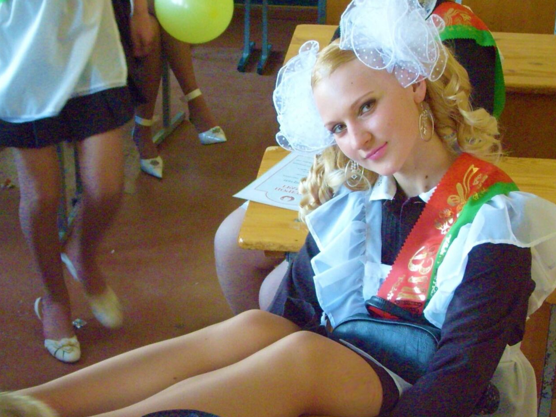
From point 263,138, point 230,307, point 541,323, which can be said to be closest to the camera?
point 541,323

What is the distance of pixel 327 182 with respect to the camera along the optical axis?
1.48 metres

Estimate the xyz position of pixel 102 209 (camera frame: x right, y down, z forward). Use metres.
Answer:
(-0.53, 0.00, 2.19)

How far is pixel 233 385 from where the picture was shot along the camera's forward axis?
105 cm

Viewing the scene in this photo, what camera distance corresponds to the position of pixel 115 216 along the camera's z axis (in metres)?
2.26

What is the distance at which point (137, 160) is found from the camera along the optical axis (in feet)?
11.7

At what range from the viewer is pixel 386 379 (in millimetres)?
1207

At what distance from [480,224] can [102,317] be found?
150 cm

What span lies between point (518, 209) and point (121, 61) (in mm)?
1350

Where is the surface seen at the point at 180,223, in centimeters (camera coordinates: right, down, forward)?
(-41, 6, 307)

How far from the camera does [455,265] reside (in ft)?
4.05

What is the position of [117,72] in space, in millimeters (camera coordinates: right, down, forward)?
(-474, -402, 2147)

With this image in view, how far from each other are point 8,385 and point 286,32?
372 centimetres

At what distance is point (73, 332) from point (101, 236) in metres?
0.33

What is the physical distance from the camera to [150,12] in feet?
11.1

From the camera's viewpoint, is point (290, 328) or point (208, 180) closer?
point (290, 328)

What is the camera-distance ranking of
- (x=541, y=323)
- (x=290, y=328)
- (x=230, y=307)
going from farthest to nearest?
1. (x=230, y=307)
2. (x=541, y=323)
3. (x=290, y=328)

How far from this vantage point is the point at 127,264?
9.19 feet

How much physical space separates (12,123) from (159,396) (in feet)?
4.24

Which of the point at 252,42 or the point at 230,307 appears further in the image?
the point at 252,42

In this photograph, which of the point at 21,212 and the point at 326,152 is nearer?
the point at 326,152

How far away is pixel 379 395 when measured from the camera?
1.18 meters

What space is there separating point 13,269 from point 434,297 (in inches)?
77.2
